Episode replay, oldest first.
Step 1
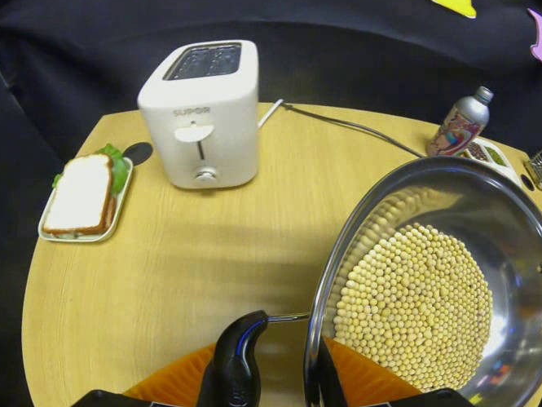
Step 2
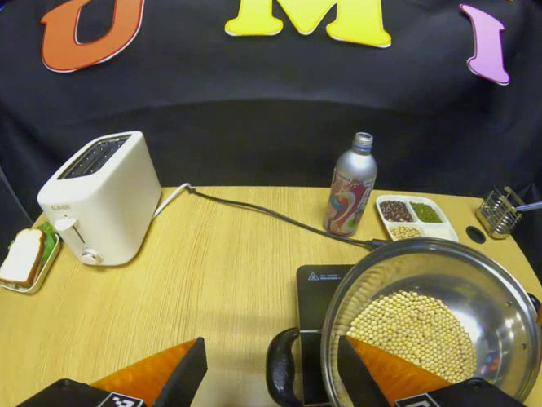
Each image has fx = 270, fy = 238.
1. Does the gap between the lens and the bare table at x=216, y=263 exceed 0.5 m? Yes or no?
no
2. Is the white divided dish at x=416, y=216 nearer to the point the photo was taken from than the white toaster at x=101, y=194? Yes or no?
no
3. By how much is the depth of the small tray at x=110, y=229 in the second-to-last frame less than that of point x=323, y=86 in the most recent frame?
0.236 m
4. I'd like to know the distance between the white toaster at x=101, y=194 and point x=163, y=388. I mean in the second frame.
0.234 m
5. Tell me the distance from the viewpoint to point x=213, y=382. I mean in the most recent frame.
0.185 m
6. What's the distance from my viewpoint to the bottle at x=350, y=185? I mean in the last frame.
0.288 m
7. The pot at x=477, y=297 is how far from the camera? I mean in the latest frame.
0.209 m
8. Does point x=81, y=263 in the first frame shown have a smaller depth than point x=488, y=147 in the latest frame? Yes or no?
yes
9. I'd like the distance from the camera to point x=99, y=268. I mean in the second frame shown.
0.288 m
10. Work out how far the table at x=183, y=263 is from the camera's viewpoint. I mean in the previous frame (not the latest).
0.195 m
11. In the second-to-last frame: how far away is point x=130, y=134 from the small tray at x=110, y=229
0.157 m
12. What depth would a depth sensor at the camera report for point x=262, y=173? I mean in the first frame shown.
0.254 m
